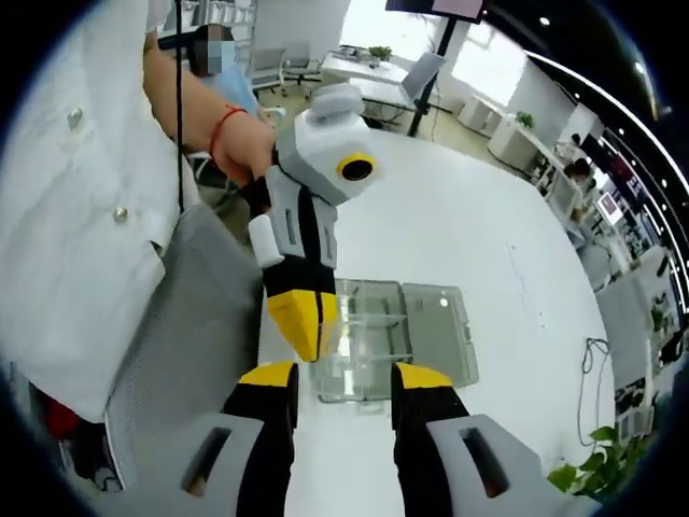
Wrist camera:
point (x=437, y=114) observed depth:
140.4 in
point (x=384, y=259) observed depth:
15.8 in
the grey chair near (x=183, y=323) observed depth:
7.7 in
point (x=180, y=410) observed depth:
6.0 in
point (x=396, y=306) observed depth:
12.7 in
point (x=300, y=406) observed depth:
9.8 in
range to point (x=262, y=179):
5.9 in
